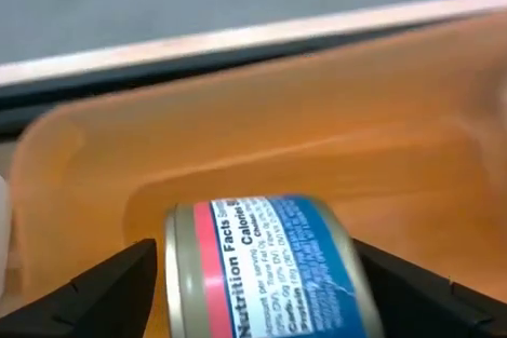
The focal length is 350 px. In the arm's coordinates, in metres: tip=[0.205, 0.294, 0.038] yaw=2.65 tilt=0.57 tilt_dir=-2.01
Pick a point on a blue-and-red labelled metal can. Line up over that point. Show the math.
Blue-and-red labelled metal can: pixel (274, 315)
Where the gripper would land: (250, 250)
Gap right in the picture ≈ 0.003 m
Gap up in the picture ≈ -0.016 m
Picture right, in the arm's axes = (cos(yaw), sin(yaw)) = (cos(2.65), sin(2.65)) = (-0.882, 0.472)
Picture up, in the arm's axes = (-sin(yaw), cos(yaw)) = (-0.472, -0.882)
Move = gap right × picture right + gap up × picture up = 0.003 × (-0.882, 0.472) + (-0.016) × (-0.472, -0.882) = (0.005, 0.016) m
Goal = tip + move = (0.205, 0.294) + (0.005, 0.016) = (0.210, 0.310) m
Length of the move = √(0.005² + 0.016²) = 0.017 m
Lined up before moving (within 0.02 m)? 0.017 < 0.02, so yes
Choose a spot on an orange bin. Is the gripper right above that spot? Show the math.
Orange bin: pixel (394, 126)
Where the gripper would land: (250, 250)
Gap right in the picture ≈ 0.070 m
Gap up in the picture ≈ 0.058 m
Picture right, in the arm's axes = (cos(yaw), sin(yaw)) = (cos(2.65), sin(2.65)) = (-0.882, 0.472)
Picture up, in the arm's axes = (-sin(yaw), cos(yaw)) = (-0.472, -0.882)
Move = gap right × picture right + gap up × picture up = 0.070 × (-0.882, 0.472) + 0.058 × (-0.472, -0.882) = (-0.089, -0.018) m
Goal = tip + move = (0.205, 0.294) + (-0.089, -0.018) = (0.116, 0.276) m
Length of the move = √((-0.089)² + (-0.018)²) = 0.091 m
Lined up (within 0.02 m)? 0.091 ≥ 0.02, so no
